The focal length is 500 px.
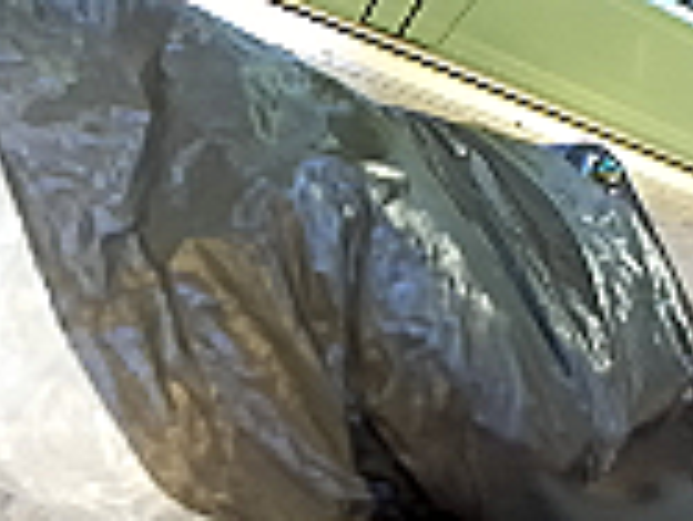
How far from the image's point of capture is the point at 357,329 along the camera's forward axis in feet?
0.41

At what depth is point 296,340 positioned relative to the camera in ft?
0.41

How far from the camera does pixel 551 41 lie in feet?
2.68

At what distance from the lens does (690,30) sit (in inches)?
29.94

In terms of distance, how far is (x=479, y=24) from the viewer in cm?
81.3

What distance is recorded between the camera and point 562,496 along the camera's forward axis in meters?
0.09

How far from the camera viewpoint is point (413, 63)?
898mm

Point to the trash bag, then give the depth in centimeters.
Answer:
[440, 290], 12.6 centimeters

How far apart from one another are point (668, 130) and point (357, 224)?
1074mm

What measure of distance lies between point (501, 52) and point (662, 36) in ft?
0.82

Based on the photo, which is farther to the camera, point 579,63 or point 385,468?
point 579,63

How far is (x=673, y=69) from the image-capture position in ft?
2.71

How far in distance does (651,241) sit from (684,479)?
90 millimetres

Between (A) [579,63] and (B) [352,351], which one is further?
(A) [579,63]

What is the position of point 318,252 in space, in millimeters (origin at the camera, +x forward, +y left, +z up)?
(125, 7, 2)

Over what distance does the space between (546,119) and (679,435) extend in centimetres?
90.6

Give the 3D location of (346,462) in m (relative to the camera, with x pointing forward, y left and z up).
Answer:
(0.124, 0.000, -0.050)
